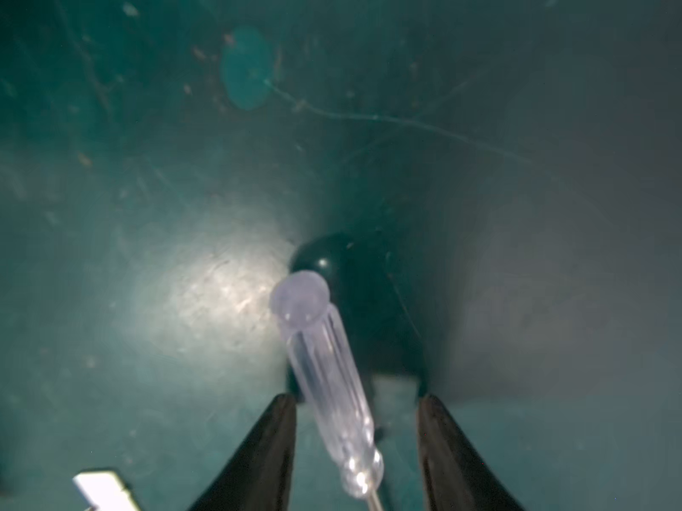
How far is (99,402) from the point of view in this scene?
111mm

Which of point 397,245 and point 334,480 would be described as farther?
point 334,480

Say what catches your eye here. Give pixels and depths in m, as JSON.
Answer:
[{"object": "screwdriver", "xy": [320, 362], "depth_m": 0.089}, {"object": "small white cover", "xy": [104, 486], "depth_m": 0.128}]

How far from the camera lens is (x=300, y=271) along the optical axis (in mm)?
84

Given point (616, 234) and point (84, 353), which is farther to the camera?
point (84, 353)

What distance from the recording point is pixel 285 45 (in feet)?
0.21

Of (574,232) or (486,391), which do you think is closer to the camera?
(574,232)

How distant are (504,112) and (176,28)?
0.08m

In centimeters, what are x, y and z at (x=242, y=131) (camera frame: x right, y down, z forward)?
(-2.4, -2.9, 7.1)

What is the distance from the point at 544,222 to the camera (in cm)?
7.6

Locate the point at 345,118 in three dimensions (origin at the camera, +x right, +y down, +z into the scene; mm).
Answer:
(1, -31, 69)

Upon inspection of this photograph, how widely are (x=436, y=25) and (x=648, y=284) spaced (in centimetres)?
9.0

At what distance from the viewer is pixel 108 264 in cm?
8.7

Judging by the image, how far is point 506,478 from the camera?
4.50 inches

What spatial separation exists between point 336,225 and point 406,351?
45 mm

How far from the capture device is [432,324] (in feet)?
0.29

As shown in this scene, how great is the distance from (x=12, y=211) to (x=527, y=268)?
148 millimetres

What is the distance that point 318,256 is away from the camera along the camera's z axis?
8.3 centimetres
